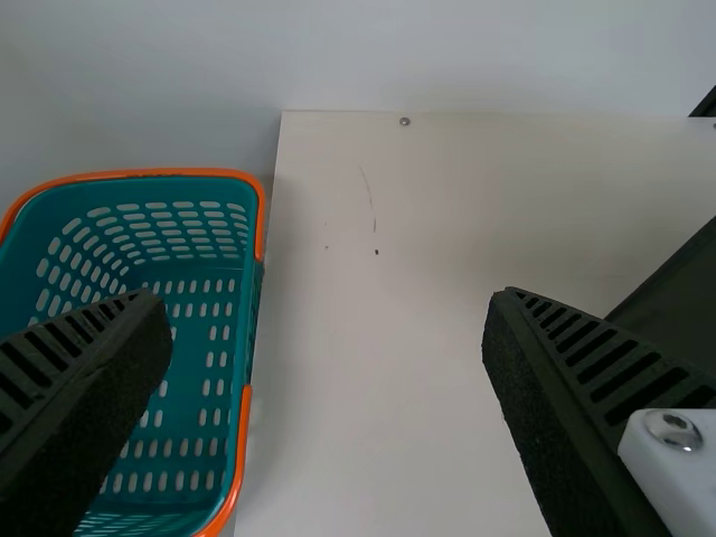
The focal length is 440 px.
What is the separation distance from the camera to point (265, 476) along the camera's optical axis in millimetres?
400

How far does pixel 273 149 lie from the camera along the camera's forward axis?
0.68 meters

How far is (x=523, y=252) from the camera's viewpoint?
510 millimetres

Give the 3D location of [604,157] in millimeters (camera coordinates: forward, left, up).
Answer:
(577, -329, 139)

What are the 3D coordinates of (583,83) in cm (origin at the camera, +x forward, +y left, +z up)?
(56.8, -29.6, 23.4)

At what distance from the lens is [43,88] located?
57.3cm

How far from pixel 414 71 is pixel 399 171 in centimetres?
12.9

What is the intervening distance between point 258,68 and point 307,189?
16.6 centimetres

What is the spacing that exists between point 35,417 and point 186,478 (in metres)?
0.51

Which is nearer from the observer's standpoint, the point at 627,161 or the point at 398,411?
the point at 398,411

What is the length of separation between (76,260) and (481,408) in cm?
49.9

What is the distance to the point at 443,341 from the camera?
0.46m

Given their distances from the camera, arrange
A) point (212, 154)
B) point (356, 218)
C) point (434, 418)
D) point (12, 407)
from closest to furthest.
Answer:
point (12, 407) → point (434, 418) → point (356, 218) → point (212, 154)

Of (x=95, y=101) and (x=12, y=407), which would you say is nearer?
(x=12, y=407)

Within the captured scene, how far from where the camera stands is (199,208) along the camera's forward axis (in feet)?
1.80

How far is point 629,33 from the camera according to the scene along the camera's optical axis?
50.6 cm

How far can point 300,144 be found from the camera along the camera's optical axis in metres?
0.58
